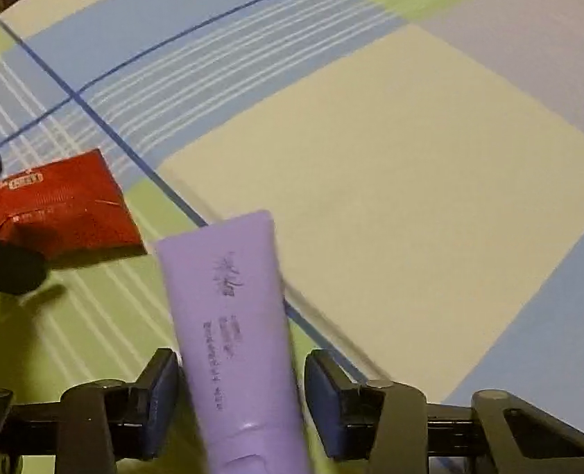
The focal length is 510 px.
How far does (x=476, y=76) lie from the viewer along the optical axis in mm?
247

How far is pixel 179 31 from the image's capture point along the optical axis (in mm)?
263

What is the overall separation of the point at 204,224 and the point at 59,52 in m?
0.151

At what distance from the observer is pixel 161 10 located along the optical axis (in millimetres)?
276

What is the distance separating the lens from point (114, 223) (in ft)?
0.589

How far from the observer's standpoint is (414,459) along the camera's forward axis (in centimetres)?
7.2

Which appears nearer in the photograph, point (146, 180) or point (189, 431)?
point (189, 431)

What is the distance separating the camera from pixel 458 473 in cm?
13.2

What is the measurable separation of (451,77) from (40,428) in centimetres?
23.6

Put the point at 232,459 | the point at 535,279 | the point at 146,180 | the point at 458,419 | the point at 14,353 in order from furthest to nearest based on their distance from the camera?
the point at 146,180 > the point at 535,279 > the point at 14,353 > the point at 232,459 > the point at 458,419

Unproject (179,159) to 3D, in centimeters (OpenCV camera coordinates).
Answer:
(-4.7, -3.2, 21.1)

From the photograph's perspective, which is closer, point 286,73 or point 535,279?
point 535,279

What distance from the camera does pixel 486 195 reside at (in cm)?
20.4

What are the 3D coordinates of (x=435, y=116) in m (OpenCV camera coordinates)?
(0.067, -0.055, 0.229)

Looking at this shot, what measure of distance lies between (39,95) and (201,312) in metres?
0.167

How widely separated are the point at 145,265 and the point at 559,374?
0.507 ft

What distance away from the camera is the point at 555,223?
0.197m

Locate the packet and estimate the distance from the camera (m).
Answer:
(53, 208), 0.171 m

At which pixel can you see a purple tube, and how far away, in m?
(234, 332), 0.140 m
